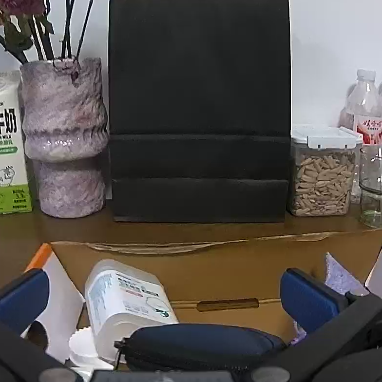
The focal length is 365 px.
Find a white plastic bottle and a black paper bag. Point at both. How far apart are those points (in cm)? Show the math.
White plastic bottle: pixel (127, 302), depth ≈ 25.6 cm
Black paper bag: pixel (200, 109), depth ≈ 50.3 cm
Offset across the image ≈ 20.4 cm
Depth offset = 50.3 - 25.6 = 24.7 cm
Distance = sqrt(offset across the image^2 + depth offset^2) = sqrt(20.4^2 + 24.7^2) = 32.0 cm
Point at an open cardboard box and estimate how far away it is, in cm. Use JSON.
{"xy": [217, 270], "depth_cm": 32.9}
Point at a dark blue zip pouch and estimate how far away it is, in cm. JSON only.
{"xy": [203, 345], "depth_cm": 16.0}
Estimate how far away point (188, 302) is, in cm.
34.0
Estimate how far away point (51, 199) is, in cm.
56.5
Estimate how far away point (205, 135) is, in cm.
51.2
